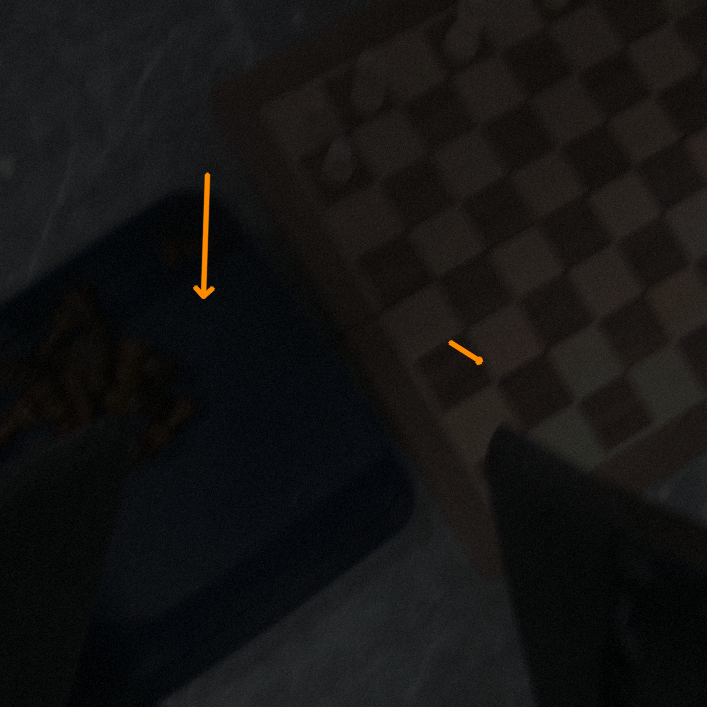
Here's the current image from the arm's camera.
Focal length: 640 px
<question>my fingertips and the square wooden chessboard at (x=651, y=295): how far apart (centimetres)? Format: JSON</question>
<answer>{"estimate_cm": 25.2}</answer>
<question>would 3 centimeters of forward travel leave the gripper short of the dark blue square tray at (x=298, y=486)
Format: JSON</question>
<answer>{"estimate": true}</answer>
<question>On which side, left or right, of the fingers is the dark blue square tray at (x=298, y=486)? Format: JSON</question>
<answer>{"estimate": "left"}</answer>
